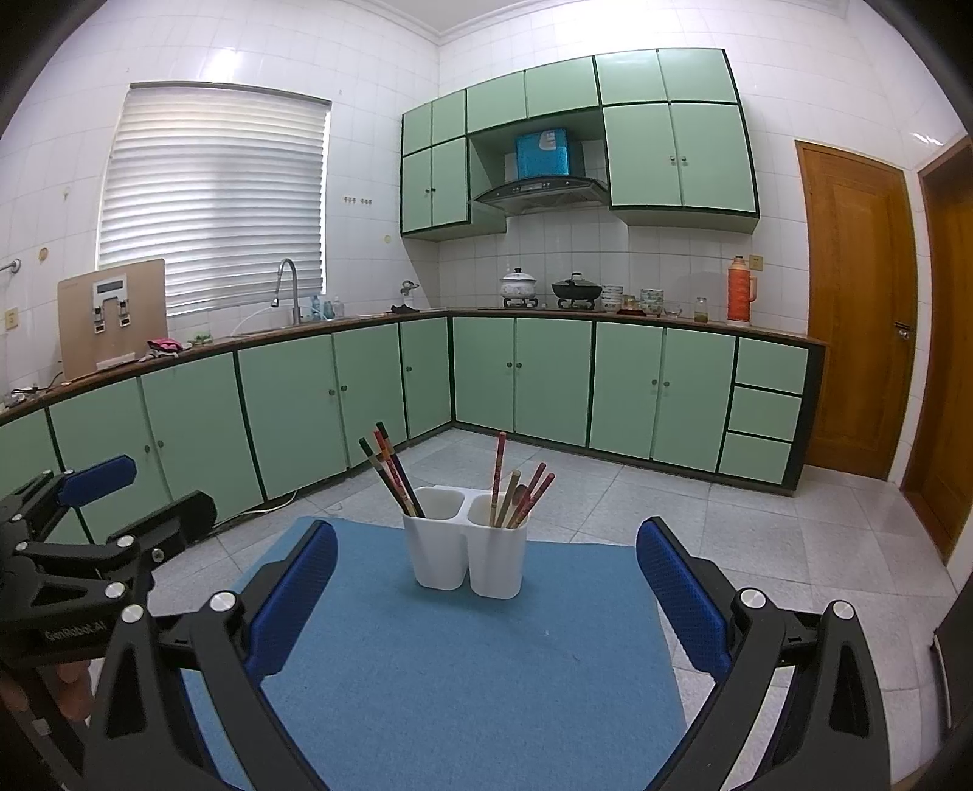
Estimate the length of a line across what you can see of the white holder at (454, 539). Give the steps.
Actual span ≈ 14.0 cm
Opposite edges: (406, 534), (525, 548)
Apparent span = √((525 - 406)² + (548 - 534)²) = 120 px
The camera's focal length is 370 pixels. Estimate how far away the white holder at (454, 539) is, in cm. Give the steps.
Distance = focal length × actual span / apparent span = 370 × 14.0 / 120 = 43.2 cm
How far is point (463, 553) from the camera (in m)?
0.432
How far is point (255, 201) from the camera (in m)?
1.534
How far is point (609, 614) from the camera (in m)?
0.394
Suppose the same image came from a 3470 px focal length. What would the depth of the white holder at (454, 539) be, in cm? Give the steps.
Distance = focal length × actual span / apparent span = 3470 × 14.0 / 120 = 404.8 cm
